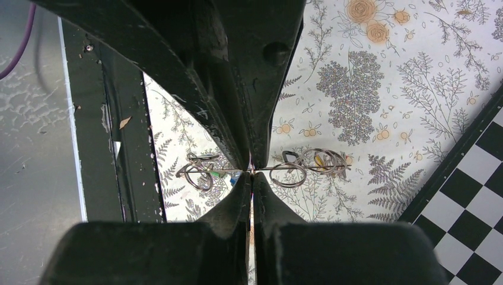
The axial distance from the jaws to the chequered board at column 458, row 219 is 1.8 inches.
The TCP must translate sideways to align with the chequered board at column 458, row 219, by 9.7 inches to the right.
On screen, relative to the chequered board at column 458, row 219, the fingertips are higher.
